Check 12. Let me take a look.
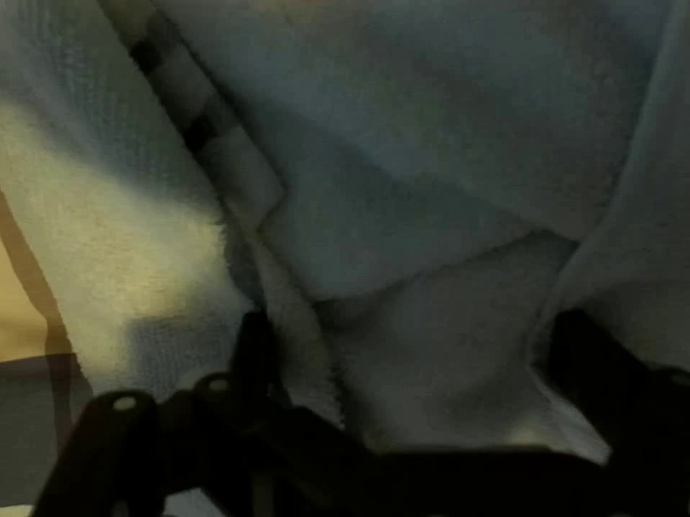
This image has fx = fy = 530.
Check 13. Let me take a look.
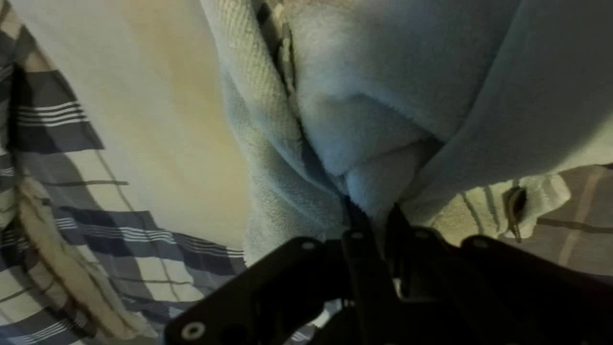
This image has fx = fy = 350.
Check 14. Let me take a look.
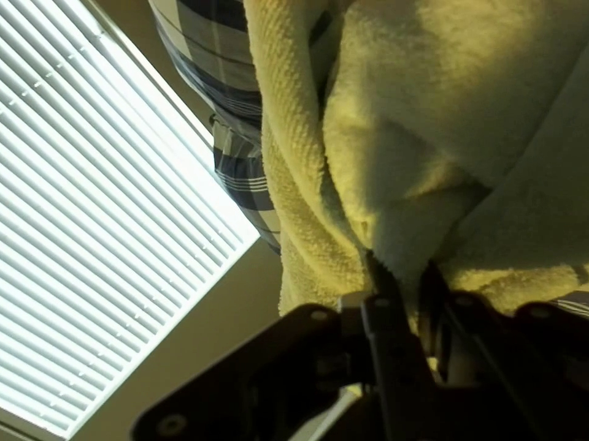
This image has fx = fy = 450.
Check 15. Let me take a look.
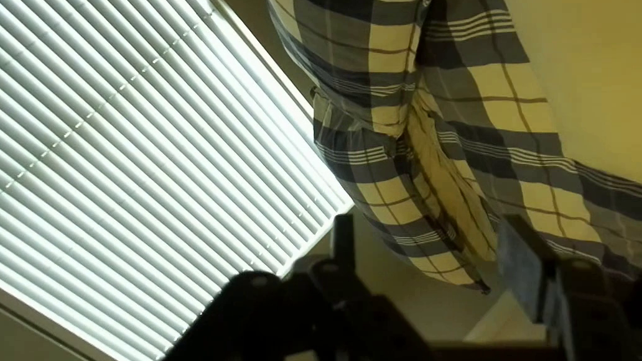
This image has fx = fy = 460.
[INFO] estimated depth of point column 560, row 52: 49.2 cm
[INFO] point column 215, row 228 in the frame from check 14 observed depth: 182.1 cm
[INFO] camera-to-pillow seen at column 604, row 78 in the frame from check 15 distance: 46.7 cm
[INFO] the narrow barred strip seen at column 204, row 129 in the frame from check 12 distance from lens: 13.5 cm
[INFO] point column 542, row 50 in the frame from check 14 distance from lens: 12.6 cm
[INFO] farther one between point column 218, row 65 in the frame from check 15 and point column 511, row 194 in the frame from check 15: Point column 218, row 65 in the frame from check 15
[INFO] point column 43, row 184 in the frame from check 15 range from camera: 139.2 cm
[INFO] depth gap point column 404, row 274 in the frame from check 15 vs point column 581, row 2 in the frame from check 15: 151.2 cm
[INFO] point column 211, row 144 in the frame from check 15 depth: 160.8 cm
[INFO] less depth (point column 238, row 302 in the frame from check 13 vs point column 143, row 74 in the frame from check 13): Point column 238, row 302 in the frame from check 13
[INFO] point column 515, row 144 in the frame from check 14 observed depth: 13.4 cm
